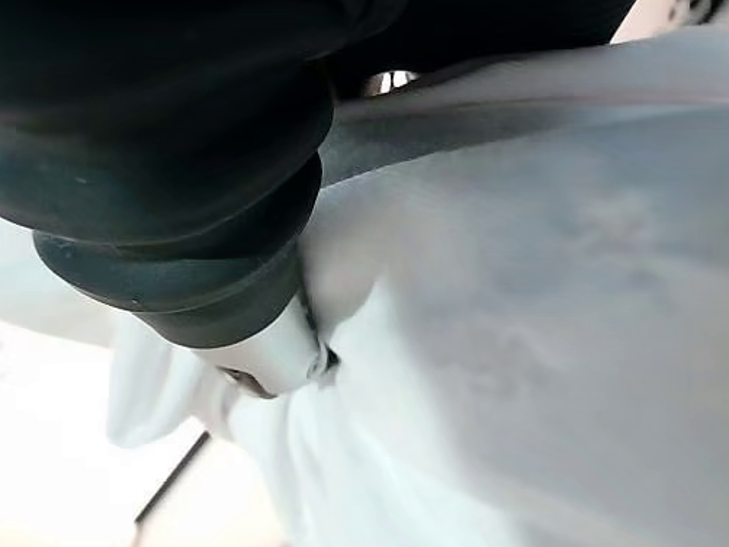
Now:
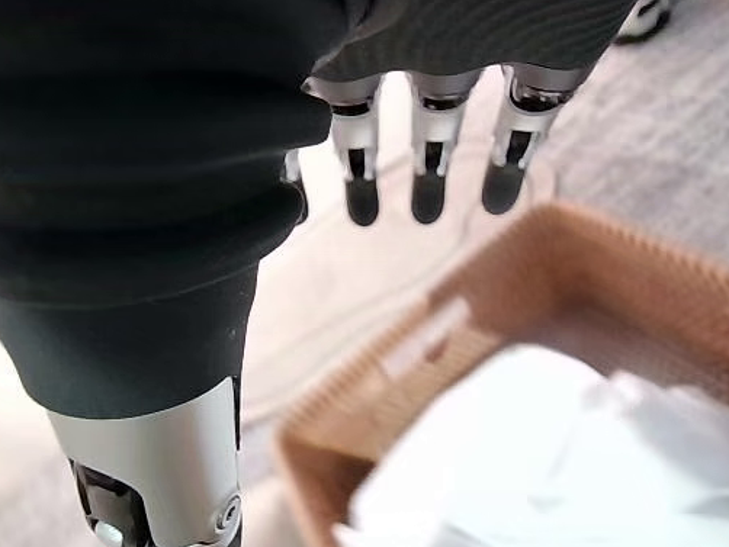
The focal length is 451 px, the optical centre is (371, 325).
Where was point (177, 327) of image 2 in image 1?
on the gripper
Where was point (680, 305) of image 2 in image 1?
out of view
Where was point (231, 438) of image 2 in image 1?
on the gripper
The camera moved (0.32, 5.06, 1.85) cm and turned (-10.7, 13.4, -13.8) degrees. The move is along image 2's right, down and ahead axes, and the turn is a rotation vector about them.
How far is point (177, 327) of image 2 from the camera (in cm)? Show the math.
Same point in image 1: it moves with the camera, so can't triangulate
Estimated depth: about 6.2 cm
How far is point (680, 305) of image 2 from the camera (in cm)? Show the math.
Same point in image 1: out of view, so can't triangulate
Estimated depth: about 31.1 cm
